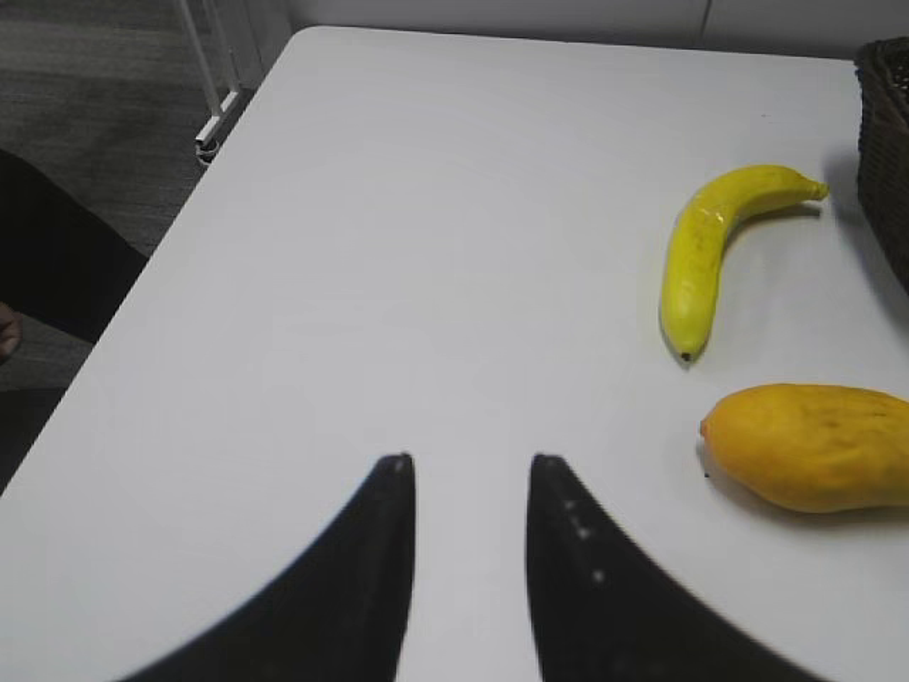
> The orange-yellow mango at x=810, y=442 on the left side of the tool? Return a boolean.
false
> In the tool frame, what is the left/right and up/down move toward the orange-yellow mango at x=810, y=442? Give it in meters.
You'd move 0.145 meters to the right and 0.079 meters down.
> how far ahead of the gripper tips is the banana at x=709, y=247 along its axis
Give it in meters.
0.288 meters along the approach axis.
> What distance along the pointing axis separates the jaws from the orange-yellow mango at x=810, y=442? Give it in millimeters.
About 158 millimeters.
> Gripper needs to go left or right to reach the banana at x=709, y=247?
Right for the banana at x=709, y=247.
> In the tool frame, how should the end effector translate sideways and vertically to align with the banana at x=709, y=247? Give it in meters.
The alignment correction needed for the banana at x=709, y=247 in the tool frame is 0.140 meters to the right and 0.030 meters down.
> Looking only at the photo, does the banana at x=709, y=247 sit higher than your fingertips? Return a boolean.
True.
